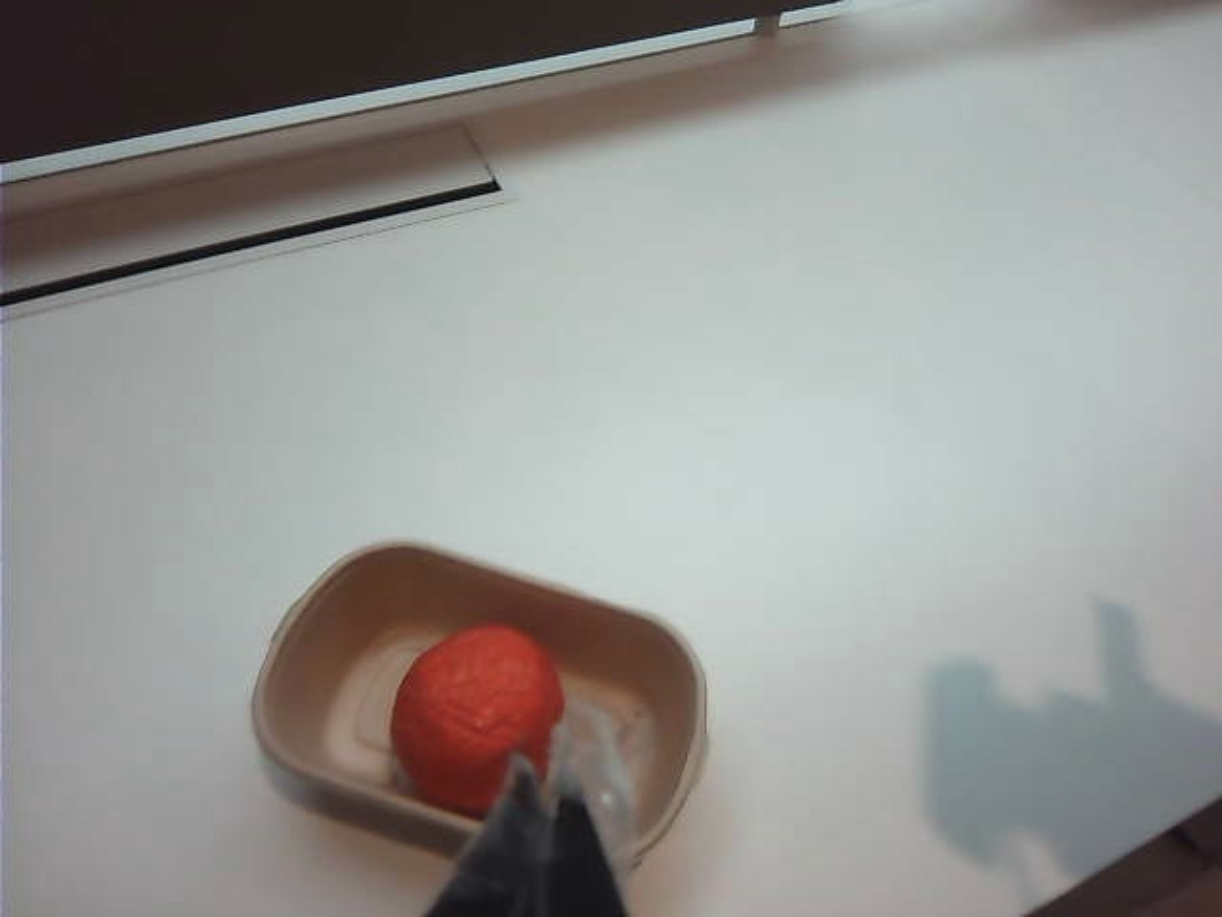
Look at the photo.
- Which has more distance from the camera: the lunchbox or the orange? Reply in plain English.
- My answer is the lunchbox.
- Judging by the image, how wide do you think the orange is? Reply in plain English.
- Best guess: 7.3 centimeters.
